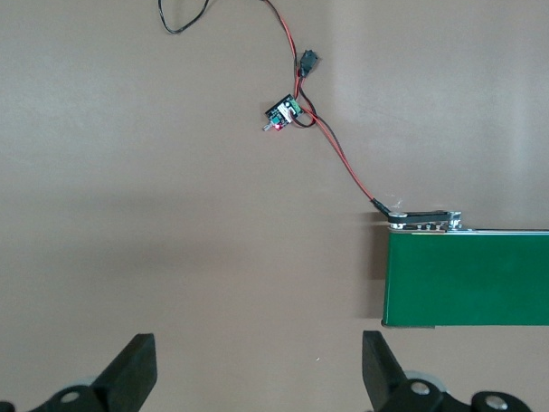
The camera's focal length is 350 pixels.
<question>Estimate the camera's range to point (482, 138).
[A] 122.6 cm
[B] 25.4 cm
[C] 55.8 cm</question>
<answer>C</answer>
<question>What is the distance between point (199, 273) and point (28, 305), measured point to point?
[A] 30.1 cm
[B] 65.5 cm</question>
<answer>A</answer>
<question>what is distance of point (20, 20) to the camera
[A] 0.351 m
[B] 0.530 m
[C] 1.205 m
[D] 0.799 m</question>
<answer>B</answer>
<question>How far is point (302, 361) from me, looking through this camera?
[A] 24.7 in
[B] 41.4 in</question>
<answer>A</answer>
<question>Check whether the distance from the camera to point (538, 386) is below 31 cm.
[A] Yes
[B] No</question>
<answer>B</answer>
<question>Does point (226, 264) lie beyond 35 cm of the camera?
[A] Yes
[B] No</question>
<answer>A</answer>
